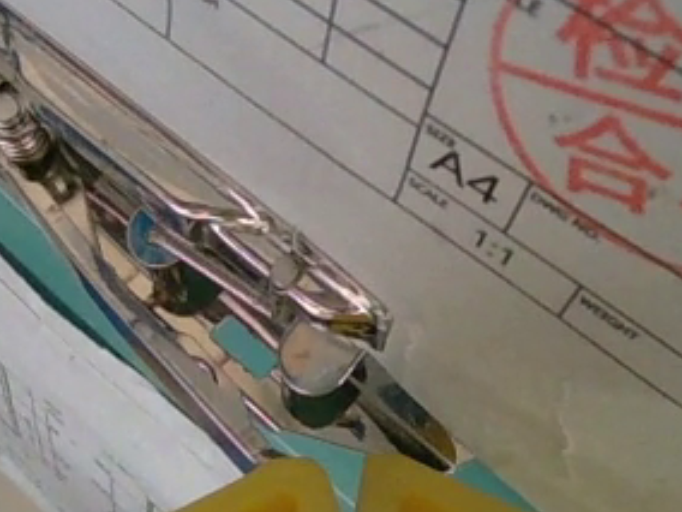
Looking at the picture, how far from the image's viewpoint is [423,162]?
0.077 m

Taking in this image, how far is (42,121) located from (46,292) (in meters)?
0.063

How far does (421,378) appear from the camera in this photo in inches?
4.01

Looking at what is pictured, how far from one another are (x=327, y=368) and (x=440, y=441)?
1.5 cm

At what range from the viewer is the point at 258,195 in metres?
0.099

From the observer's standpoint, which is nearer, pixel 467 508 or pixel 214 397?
pixel 467 508

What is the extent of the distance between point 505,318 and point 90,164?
0.063m

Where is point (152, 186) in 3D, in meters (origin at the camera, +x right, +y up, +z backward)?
(-0.023, 0.009, -0.114)

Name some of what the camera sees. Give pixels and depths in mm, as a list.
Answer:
- metal clip (178, 236): 117 mm

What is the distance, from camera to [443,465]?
0.112 m

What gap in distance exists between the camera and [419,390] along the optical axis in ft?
0.339

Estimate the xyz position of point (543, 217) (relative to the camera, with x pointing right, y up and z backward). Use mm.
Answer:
(15, 3, -72)

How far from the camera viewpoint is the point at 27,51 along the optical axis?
0.366 ft

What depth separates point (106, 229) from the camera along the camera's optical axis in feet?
0.426

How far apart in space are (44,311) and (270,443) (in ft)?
0.240

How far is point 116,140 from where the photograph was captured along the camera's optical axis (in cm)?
11.2
